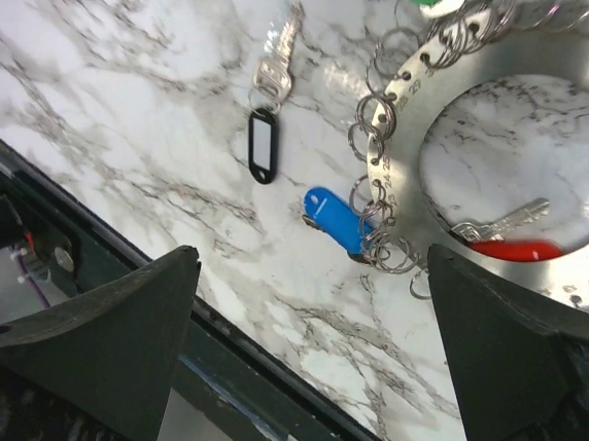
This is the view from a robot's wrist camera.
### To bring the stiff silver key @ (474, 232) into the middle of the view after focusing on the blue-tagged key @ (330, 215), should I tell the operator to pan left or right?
right

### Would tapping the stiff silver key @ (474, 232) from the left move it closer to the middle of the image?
no

